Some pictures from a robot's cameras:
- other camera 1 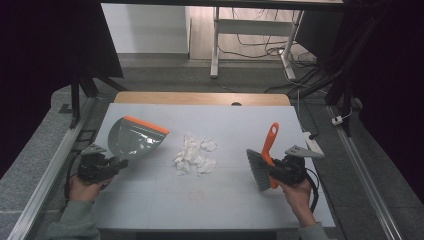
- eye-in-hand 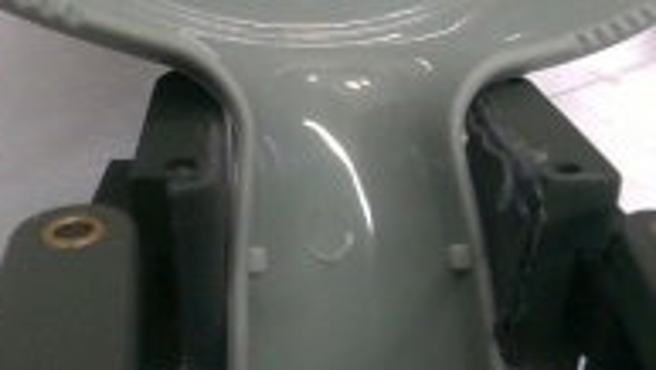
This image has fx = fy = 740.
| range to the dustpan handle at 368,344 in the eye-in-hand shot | 9.1 cm. |
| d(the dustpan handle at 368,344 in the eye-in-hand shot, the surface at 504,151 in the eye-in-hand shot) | 2.9 cm. |
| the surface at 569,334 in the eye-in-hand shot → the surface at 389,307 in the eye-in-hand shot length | 2.1 cm. |
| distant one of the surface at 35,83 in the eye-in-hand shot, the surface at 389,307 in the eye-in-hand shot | The surface at 35,83 in the eye-in-hand shot. |
